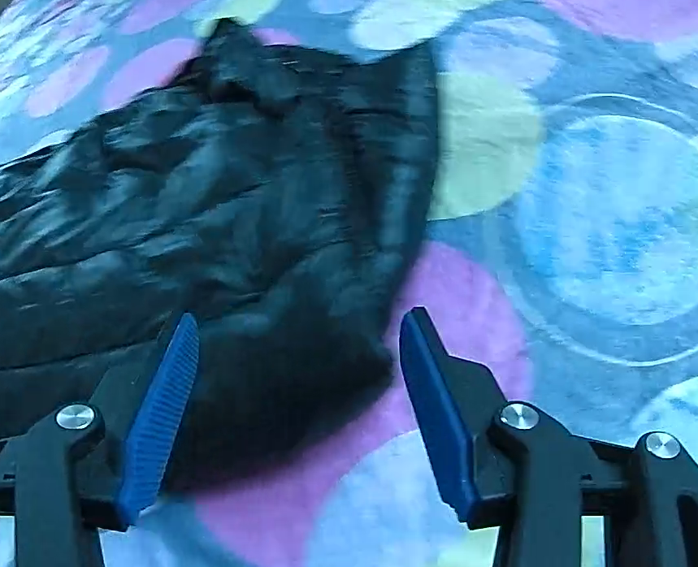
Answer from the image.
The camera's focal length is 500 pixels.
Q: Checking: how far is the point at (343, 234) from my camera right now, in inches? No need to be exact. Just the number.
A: 7
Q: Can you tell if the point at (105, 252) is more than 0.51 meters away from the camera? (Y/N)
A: N
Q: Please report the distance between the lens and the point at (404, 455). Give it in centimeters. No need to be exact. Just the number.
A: 18
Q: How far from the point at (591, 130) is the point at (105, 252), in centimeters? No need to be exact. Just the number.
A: 25
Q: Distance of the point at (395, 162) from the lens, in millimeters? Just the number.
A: 205
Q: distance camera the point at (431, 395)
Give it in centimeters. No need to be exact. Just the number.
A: 10
